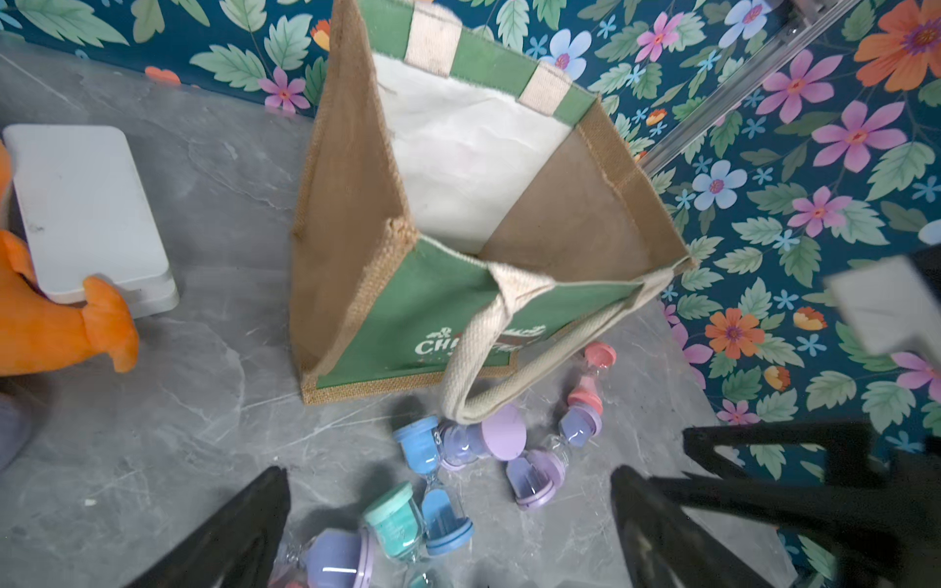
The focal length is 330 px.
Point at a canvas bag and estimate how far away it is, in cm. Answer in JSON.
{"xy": [409, 313], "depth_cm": 18.7}
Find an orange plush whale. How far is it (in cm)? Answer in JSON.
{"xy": [83, 337], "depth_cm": 21.5}
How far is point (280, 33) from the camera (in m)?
0.38
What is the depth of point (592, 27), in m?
0.47
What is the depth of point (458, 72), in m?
0.26
